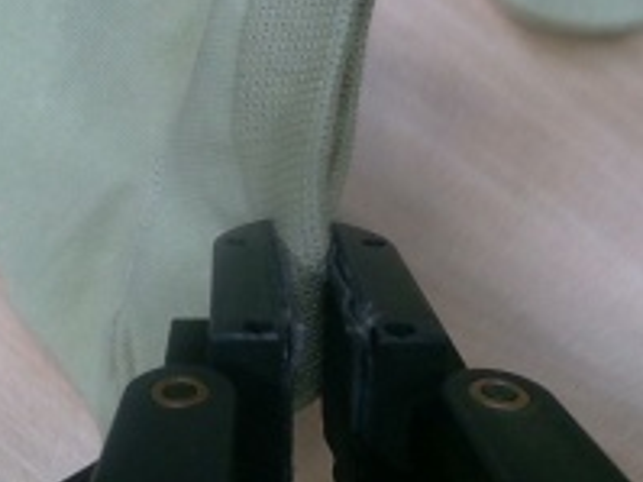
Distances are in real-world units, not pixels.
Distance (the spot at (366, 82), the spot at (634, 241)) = 6 centimetres
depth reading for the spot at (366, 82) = 15 centimetres
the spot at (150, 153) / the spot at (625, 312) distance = 10 centimetres
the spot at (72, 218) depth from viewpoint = 14 centimetres
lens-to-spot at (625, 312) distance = 15 centimetres
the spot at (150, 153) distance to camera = 14 centimetres
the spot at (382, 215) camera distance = 15 centimetres
